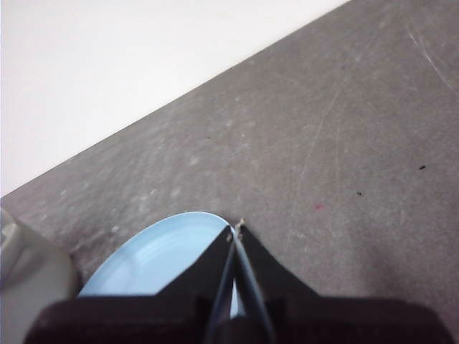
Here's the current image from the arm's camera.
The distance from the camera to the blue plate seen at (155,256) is 35 cm.
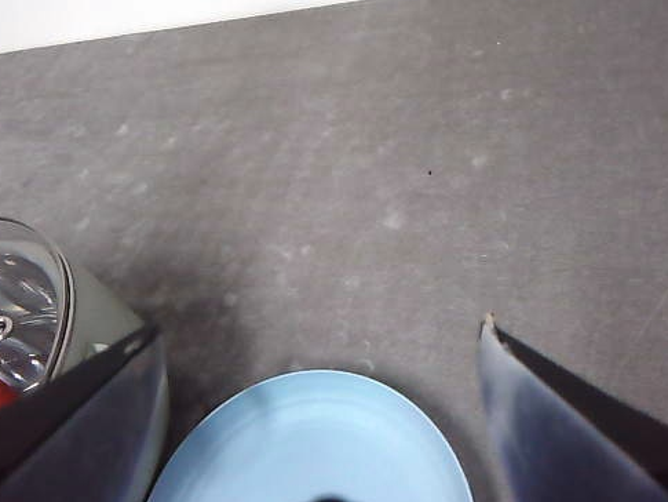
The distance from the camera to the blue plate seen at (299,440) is 40 cm.
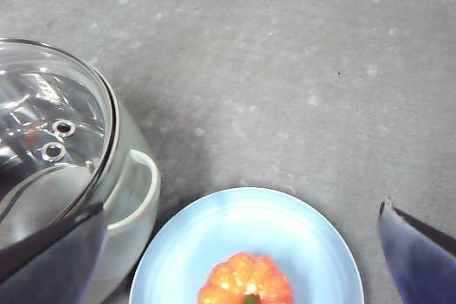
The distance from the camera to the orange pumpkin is 31 cm.
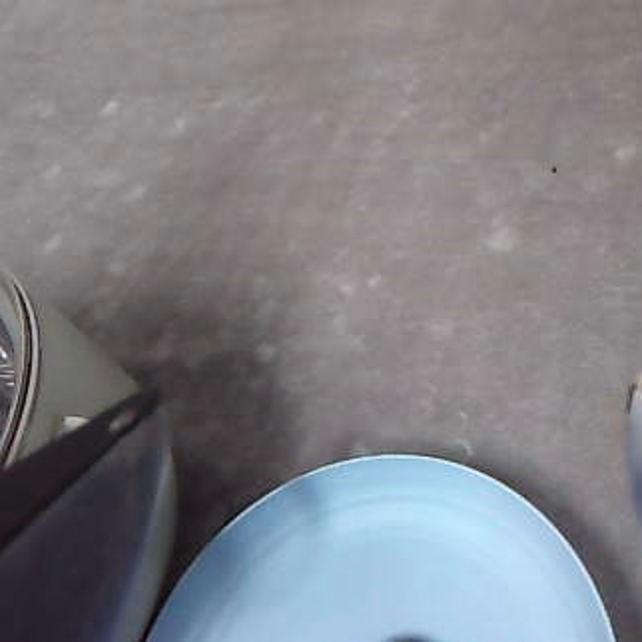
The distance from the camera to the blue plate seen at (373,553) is 40 cm.
